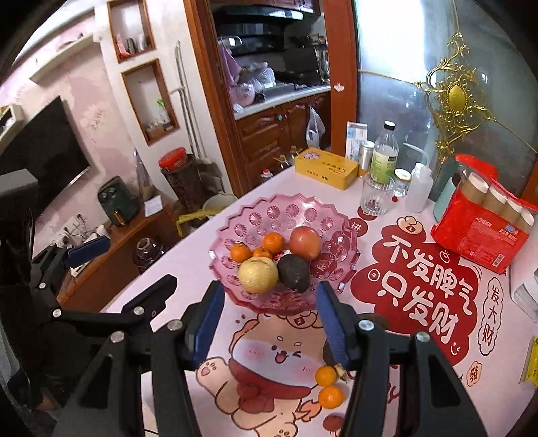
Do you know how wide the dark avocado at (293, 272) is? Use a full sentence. The dark avocado at (293, 272) is approximately 7 centimeters in width.
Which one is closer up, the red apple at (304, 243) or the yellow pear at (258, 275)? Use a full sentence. Weighing the red apple at (304, 243) against the yellow pear at (258, 275) for camera distance, the nearer is the yellow pear.
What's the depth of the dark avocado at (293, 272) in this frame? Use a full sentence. Measured from the camera, the dark avocado at (293, 272) is 34 centimeters away.
